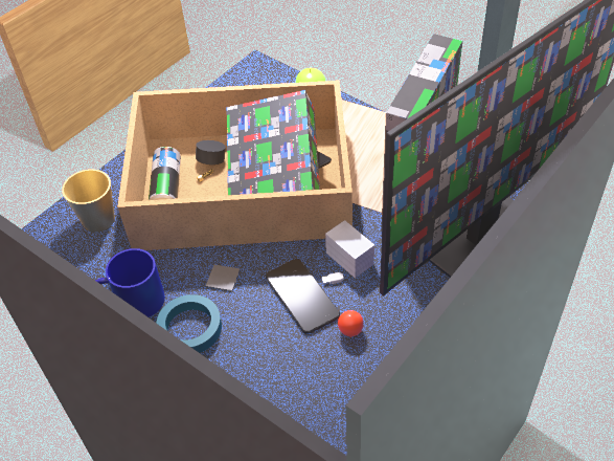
* **the block seen at 349,248 depth:** 5 feet
* **the mug seen at 133,272 distance from the box seen at 272,146:** 1 foot
* **point 428,408 depth estimate:** 4 feet
* **distance camera to the cap seen at 210,152:** 5 feet
* **the mug seen at 133,272 observed depth:** 5 feet
* **deeper object, point 567,14 vs point 260,220:** Point 260,220
* **farther target (point 258,297, point 232,80):** Point 232,80
* **sensor-to-box seen at 272,146 distance:** 5 feet
